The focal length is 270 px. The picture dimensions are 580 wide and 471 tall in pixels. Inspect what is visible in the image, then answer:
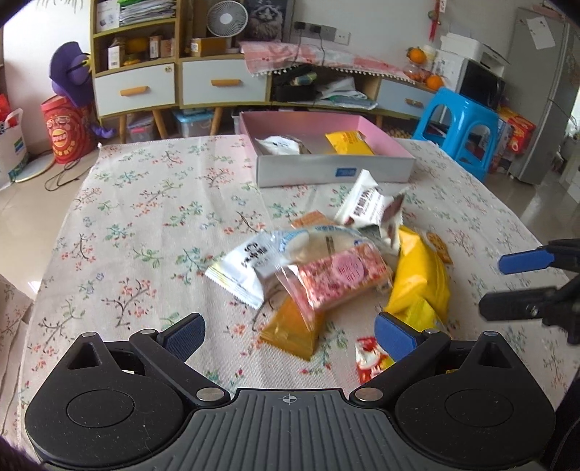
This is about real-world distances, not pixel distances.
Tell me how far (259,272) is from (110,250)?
0.170 metres

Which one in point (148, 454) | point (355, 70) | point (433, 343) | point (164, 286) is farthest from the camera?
point (355, 70)

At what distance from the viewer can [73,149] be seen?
0.940 meters

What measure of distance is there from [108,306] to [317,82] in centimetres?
127.0

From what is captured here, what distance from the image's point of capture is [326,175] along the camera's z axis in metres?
0.361

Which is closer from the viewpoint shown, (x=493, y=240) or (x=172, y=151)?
(x=493, y=240)

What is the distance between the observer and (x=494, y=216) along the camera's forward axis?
394 millimetres

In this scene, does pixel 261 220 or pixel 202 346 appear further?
pixel 261 220

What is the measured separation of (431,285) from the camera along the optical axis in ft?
0.647

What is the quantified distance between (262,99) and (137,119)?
0.598 m

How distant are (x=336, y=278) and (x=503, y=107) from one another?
2.100m

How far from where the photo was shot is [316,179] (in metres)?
0.362

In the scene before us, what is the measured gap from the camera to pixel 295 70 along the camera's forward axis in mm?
976

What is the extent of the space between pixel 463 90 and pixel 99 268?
175.0 cm

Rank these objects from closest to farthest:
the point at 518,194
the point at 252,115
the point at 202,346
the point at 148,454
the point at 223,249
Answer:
the point at 148,454
the point at 202,346
the point at 223,249
the point at 252,115
the point at 518,194

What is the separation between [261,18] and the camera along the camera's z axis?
94.2 cm

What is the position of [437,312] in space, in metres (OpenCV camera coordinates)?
(0.117, 0.049, 0.189)

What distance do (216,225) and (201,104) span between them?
0.972m

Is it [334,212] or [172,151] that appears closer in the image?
[334,212]

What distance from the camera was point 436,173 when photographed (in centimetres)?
47.3

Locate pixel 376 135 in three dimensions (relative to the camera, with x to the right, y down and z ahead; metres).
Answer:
(0.163, -0.219, 0.467)

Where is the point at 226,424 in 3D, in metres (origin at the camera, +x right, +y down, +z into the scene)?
(-0.013, 0.036, 0.047)

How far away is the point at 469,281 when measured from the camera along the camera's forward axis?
267mm
